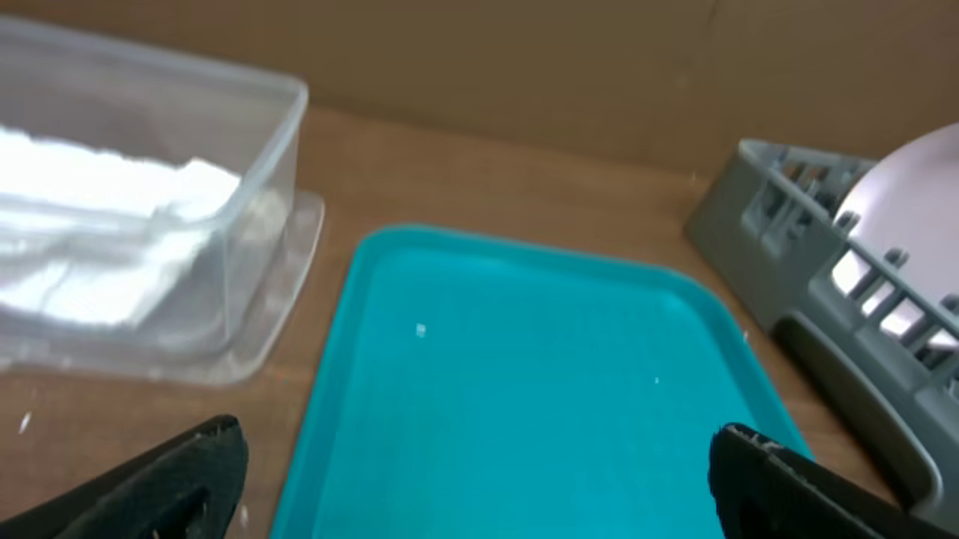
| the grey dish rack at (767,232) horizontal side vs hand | Right |
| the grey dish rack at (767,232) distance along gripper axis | 33 cm |
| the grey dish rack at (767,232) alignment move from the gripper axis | 26 cm to the right, 9 cm down |
